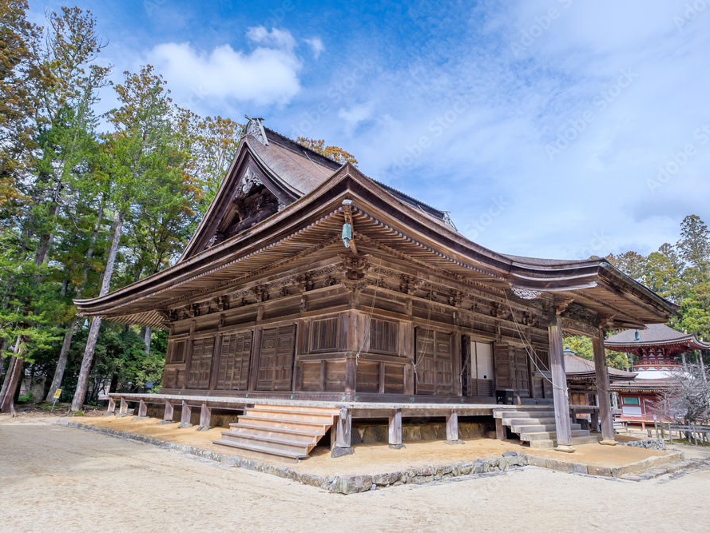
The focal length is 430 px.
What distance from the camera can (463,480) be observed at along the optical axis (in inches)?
259

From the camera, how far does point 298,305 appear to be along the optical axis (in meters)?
11.2

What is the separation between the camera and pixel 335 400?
30.5 feet

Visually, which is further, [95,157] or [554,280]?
[95,157]

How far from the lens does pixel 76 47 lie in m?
24.8

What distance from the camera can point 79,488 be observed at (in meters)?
5.50

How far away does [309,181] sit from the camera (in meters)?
12.0

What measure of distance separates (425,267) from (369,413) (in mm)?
3655

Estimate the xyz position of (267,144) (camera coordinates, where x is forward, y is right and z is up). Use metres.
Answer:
(14.59, -2.92, 4.11)

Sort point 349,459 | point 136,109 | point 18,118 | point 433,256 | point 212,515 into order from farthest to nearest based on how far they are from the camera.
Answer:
point 136,109 → point 18,118 → point 433,256 → point 349,459 → point 212,515

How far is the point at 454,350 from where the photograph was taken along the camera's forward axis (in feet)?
38.5

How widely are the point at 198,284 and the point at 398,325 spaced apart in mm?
5980

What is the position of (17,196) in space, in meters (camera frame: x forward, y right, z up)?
(18.86, -14.29, 2.95)

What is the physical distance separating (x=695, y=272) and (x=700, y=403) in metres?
29.3

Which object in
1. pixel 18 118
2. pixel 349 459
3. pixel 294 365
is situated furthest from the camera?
pixel 18 118

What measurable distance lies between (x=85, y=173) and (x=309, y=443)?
2300 centimetres

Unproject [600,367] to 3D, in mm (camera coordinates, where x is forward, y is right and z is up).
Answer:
(11685, 6842, -2797)

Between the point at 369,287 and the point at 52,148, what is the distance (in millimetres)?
21295

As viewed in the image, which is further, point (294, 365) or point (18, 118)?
point (18, 118)

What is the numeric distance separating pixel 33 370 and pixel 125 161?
15077mm

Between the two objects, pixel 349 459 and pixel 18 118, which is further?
pixel 18 118

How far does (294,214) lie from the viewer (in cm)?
777

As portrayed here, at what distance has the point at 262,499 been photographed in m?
5.25
